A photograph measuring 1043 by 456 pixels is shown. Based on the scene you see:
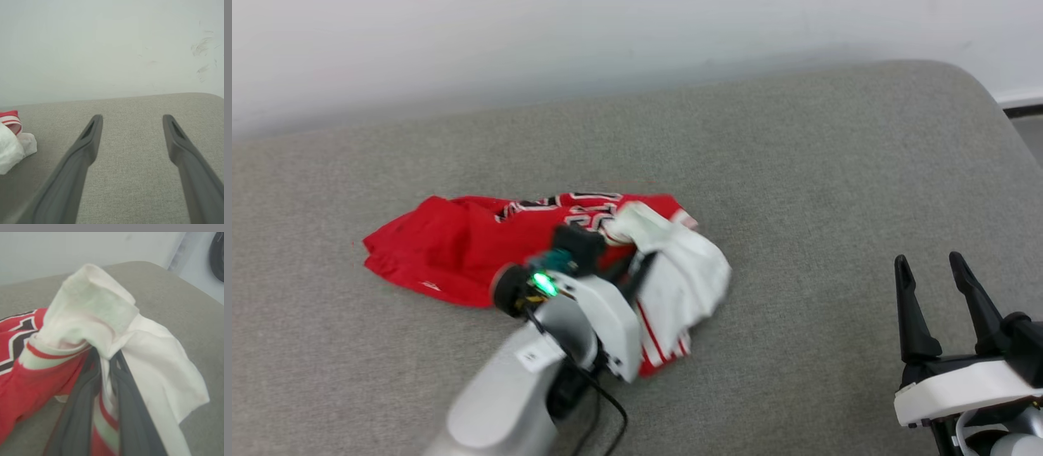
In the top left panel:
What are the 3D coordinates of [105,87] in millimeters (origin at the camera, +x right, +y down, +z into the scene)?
(-26, -105, 649)

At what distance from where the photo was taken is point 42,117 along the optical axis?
42.2 cm

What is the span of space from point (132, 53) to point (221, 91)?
443 mm

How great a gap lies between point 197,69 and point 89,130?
63.7 cm

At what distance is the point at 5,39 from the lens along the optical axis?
1.873 feet

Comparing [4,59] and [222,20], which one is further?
[4,59]

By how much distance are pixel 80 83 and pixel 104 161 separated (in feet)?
1.45

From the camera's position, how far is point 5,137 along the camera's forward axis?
8.24 inches

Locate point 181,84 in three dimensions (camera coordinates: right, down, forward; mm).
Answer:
(299, -117, 624)

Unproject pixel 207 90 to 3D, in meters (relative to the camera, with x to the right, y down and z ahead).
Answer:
(0.427, -0.096, 0.631)

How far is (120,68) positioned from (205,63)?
348 millimetres

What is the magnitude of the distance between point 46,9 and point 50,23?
0.04m

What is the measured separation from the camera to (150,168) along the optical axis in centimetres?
24.8

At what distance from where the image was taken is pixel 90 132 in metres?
0.09

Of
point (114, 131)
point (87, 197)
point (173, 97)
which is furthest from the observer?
point (173, 97)

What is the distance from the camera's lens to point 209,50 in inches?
21.40

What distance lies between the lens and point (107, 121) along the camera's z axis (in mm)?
371

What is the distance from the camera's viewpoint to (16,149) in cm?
20.6

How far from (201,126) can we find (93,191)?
260 millimetres

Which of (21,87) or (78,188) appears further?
(21,87)

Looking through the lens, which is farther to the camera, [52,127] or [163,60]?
[163,60]

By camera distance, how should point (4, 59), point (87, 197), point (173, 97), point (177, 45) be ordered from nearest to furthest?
1. point (87, 197)
2. point (173, 97)
3. point (177, 45)
4. point (4, 59)

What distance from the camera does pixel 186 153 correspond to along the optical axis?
0.07 meters
